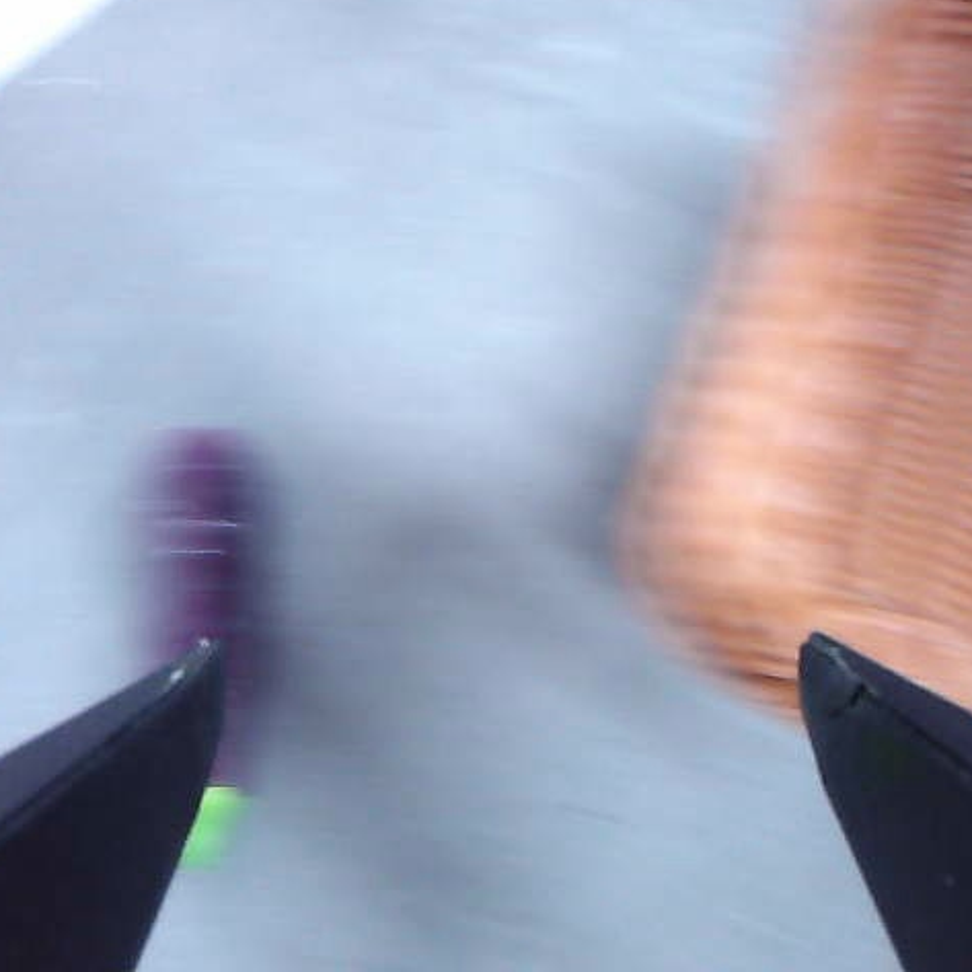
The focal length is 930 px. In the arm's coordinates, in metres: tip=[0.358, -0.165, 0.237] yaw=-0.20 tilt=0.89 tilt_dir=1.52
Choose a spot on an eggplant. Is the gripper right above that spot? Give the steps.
Eggplant: pixel (208, 572)
Where the gripper would land: (640, 870)
Gap right in the image ≈ -0.153 m
Gap up in the image ≈ 0.105 m
Image right, in the arm's axes = (cos(yaw), sin(yaw)) = (cos(-0.20), sin(-0.20)) = (0.980, -0.199)
Image up, in the arm's axes = (-sin(yaw), cos(yaw)) = (0.199, 0.980)
Move = gap right × image right + gap up × image up = -0.153 × (0.980, -0.199) + 0.105 × (0.199, 0.980) = (-0.129, 0.133) m
Target = tip + move = (0.358, -0.165) + (-0.129, 0.133) = (0.229, -0.032) m
Length of the move = √((-0.129)² + 0.133²) = 0.185 m
Lined up (within 0.02 m)? 0.185 ≥ 0.02, so no
